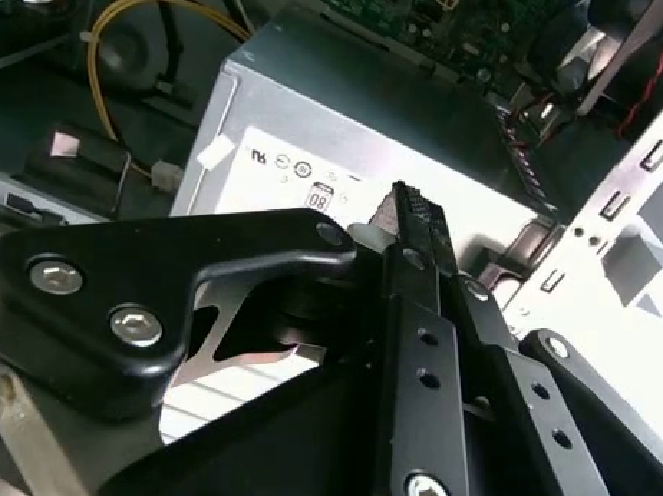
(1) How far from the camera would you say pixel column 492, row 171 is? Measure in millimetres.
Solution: 233
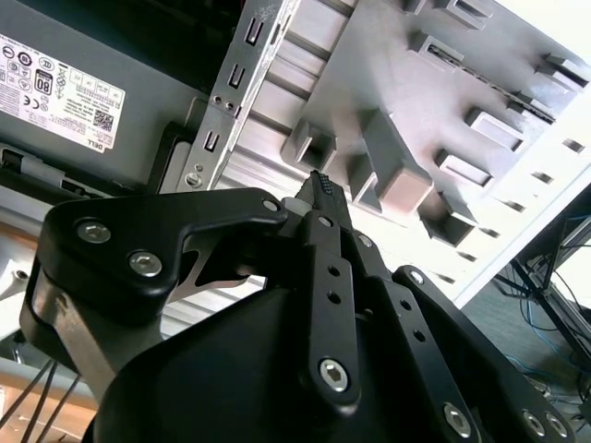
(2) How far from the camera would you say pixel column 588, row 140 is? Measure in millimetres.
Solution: 359
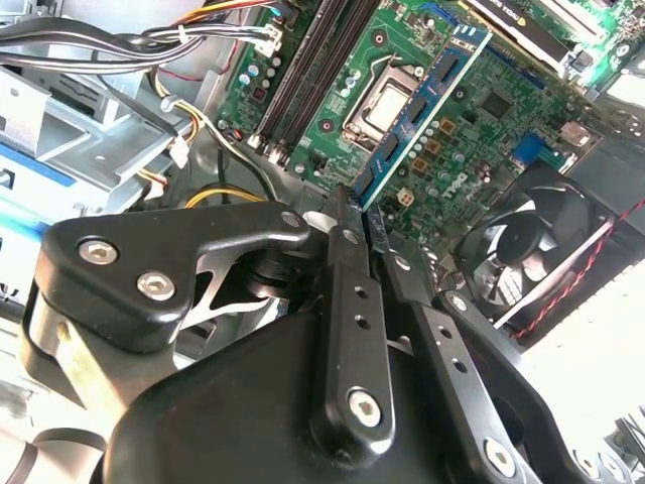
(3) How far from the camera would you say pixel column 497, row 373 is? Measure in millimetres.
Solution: 103
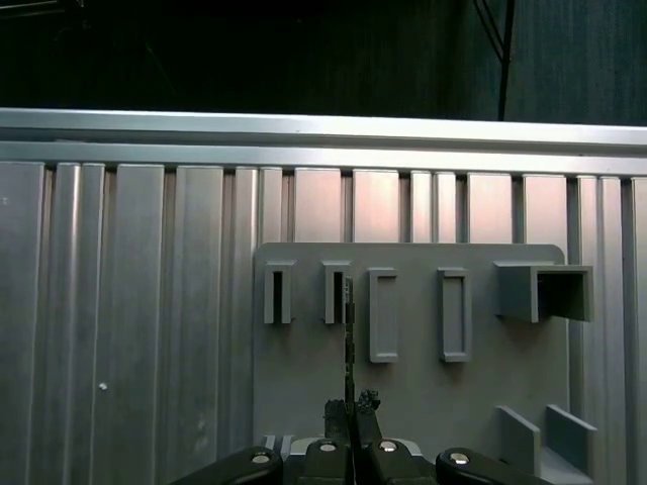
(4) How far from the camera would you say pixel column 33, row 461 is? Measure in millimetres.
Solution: 255
